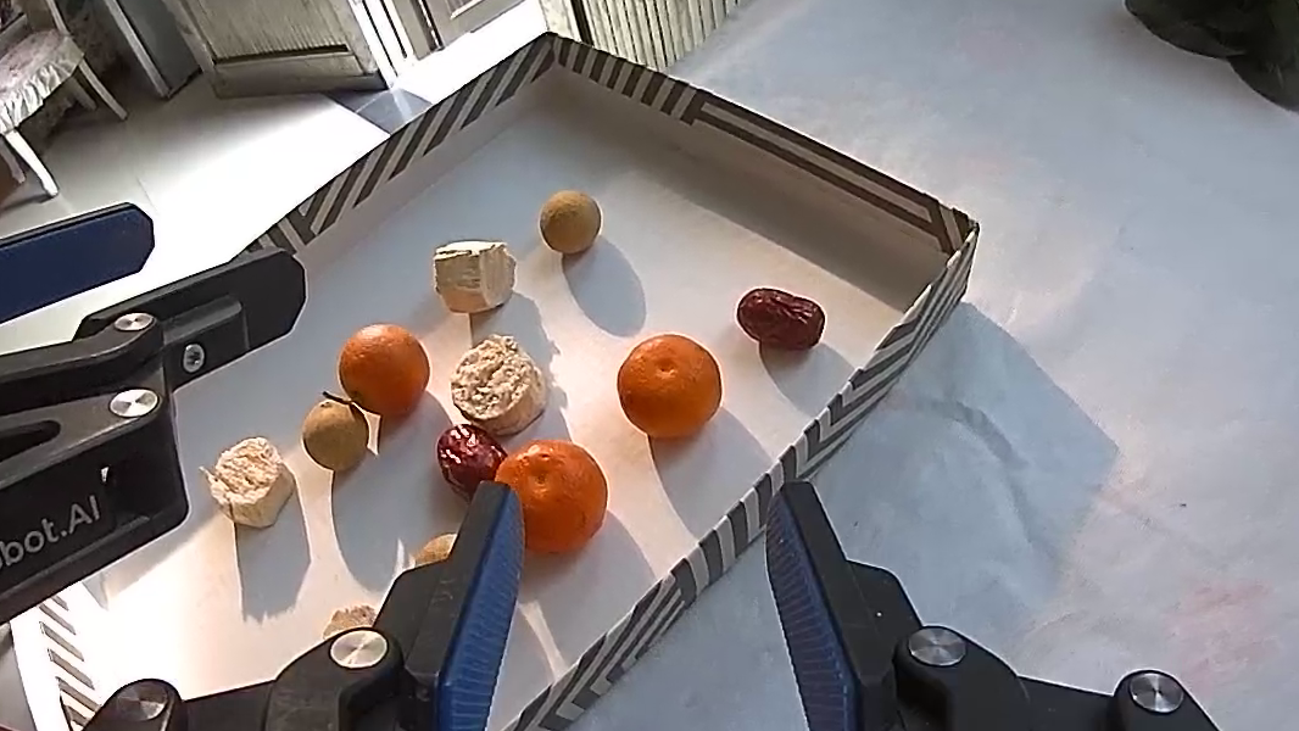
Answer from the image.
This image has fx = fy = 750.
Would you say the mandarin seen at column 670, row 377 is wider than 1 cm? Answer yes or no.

Yes

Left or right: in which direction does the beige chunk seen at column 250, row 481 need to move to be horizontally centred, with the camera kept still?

right

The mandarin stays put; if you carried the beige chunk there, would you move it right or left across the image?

right

